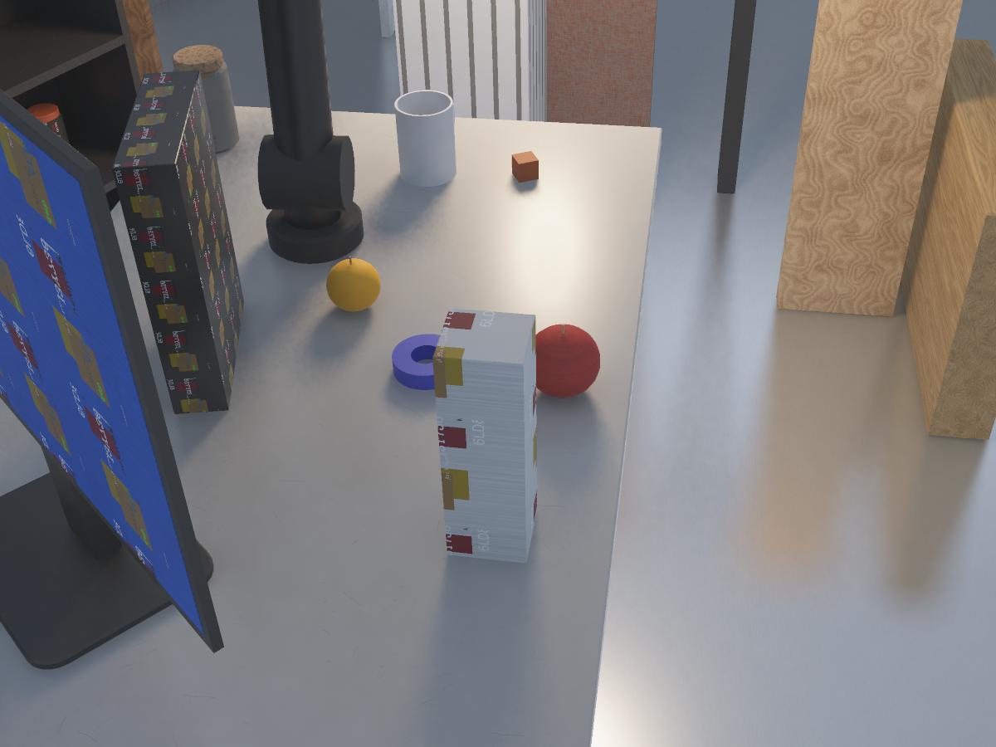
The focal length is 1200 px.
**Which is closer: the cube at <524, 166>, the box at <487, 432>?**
The box is in front.

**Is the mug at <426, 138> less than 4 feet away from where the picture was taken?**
No

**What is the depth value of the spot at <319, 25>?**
It's roughly 4.3 feet from the lens.

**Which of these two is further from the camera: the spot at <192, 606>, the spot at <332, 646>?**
Farther: the spot at <332, 646>

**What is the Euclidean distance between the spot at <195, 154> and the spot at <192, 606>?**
I'd say 1.7 feet.

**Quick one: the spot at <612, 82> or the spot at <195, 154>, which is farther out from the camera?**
Looks like the spot at <612, 82>.

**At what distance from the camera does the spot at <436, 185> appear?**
Roughly 5.2 feet from the viewpoint.

